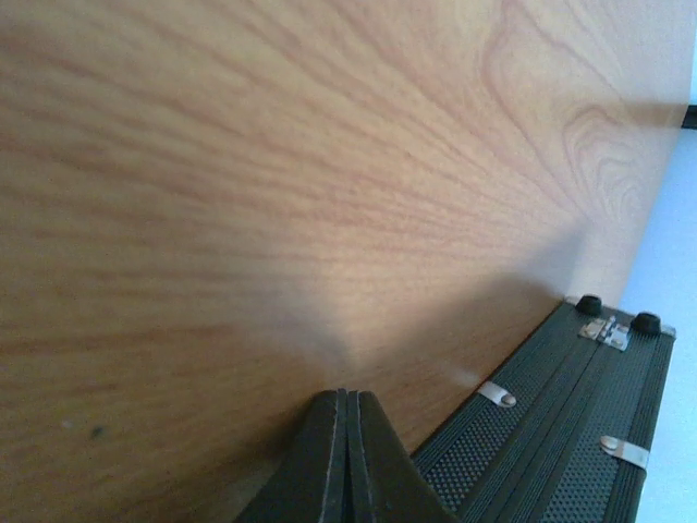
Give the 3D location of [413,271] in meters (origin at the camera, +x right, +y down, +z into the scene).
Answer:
(0.018, 0.002, 0.111)

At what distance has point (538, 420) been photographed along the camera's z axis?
178mm

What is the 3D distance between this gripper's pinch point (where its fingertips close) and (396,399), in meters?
0.035

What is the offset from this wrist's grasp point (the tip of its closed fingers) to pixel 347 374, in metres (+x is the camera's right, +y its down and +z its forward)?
(0.000, -0.008, 0.005)

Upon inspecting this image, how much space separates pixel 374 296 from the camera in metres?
0.100

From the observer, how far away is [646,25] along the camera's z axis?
245 mm

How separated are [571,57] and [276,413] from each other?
16.5cm

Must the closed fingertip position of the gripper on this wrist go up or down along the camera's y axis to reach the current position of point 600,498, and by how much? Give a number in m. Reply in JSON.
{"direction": "down", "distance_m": 0.045}

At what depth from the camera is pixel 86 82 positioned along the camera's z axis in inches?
1.72

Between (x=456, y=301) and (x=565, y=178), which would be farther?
(x=565, y=178)

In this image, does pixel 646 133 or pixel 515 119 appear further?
pixel 646 133

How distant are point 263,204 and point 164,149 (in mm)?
18

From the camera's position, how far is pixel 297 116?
2.62 inches

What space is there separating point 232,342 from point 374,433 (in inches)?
1.11

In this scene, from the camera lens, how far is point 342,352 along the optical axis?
3.77 inches

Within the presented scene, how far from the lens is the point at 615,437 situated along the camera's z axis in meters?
0.169

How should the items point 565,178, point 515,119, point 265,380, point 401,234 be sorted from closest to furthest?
point 265,380 → point 401,234 → point 515,119 → point 565,178

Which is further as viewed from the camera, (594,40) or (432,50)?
(594,40)

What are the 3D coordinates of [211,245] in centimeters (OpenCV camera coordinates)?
(-1.9, -0.3, 6.1)

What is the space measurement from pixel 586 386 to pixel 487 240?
0.352 feet

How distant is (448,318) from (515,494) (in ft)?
0.208

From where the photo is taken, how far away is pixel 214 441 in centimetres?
7.2

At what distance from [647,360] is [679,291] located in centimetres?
58.0

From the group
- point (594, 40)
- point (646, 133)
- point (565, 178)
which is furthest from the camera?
point (646, 133)

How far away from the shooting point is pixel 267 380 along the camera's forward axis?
7.9 cm

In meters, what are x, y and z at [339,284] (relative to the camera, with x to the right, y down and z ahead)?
(-0.001, 0.004, 0.088)

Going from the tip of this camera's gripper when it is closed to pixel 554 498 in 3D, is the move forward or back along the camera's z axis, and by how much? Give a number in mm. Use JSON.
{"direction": "forward", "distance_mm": 45}
